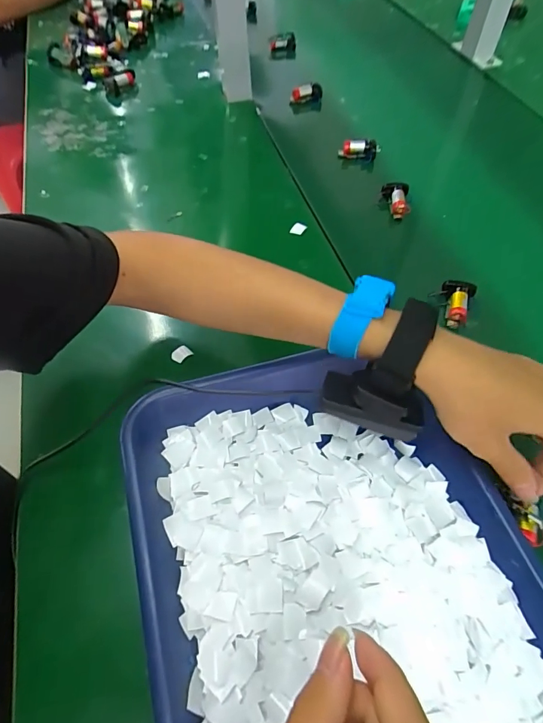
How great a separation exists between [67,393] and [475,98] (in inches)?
30.36

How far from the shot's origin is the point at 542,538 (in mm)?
299

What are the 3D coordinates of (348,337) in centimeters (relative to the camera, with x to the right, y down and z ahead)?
(5.0, -1.5, 26.3)

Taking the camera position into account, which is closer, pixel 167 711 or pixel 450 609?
pixel 167 711

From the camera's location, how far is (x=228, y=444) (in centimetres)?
33.8

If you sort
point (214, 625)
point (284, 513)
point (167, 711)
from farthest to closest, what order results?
point (284, 513) → point (214, 625) → point (167, 711)

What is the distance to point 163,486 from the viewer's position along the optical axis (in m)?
0.307

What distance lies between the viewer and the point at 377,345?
9.94 inches

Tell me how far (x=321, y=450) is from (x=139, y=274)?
0.196 m

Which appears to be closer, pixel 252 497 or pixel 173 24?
pixel 252 497

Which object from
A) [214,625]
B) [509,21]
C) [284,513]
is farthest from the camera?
[509,21]

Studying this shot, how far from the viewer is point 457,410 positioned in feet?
0.839

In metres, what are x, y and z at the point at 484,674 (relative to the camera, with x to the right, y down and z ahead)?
(0.130, 0.192, 0.251)

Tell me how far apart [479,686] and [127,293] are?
1.135 feet

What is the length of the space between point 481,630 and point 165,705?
196 millimetres

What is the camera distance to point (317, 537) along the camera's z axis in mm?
291

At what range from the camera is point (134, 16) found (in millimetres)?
802

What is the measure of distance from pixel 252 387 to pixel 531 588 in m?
0.238

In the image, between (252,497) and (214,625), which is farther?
(252,497)

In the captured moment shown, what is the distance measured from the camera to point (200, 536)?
11.40 inches

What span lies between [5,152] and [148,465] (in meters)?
1.272

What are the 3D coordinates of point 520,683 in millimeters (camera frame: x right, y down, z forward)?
(152, 197, 251)

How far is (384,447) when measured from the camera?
33.7 centimetres
